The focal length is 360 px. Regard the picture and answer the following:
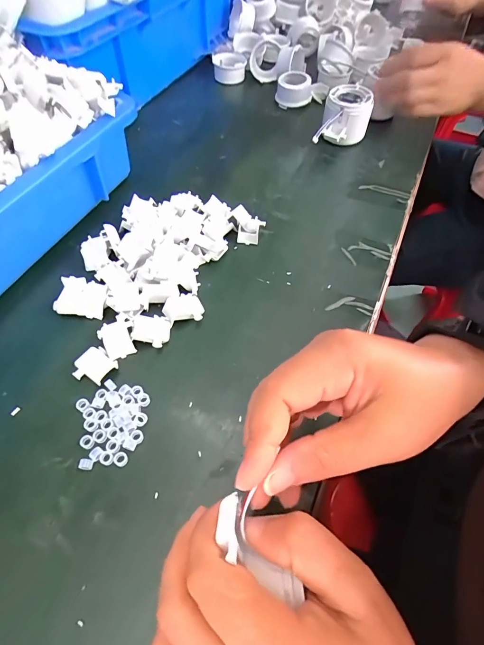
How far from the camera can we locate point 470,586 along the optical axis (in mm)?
280

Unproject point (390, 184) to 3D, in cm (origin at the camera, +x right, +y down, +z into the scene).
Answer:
(17.8, -16.6, 42.9)

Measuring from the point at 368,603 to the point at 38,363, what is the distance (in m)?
0.270

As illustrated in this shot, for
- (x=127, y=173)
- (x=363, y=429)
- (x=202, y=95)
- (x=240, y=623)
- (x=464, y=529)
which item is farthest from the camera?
(x=202, y=95)

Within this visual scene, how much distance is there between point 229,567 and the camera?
0.492 ft

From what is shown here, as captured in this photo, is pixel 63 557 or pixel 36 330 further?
pixel 36 330

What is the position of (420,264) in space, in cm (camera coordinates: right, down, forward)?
(36.4, -11.9, 73.0)

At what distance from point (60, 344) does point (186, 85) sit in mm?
465

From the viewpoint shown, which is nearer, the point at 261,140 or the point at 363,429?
the point at 363,429

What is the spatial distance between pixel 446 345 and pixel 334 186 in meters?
0.277

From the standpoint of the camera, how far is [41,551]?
8.65 inches

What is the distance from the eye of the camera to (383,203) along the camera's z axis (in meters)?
0.412

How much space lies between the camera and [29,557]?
21.8cm

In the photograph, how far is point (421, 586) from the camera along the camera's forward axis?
29.1cm

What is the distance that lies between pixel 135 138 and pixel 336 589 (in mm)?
510

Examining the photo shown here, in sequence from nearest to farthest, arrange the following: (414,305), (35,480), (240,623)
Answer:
(240,623) → (35,480) → (414,305)

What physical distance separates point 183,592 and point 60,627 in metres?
0.107

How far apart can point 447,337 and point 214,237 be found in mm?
226

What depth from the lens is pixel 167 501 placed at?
0.237 meters

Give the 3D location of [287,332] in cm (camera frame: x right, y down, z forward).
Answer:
(3.9, 0.8, 30.8)

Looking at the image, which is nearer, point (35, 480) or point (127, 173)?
point (35, 480)

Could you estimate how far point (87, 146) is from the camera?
323 mm

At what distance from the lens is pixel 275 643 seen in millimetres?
132
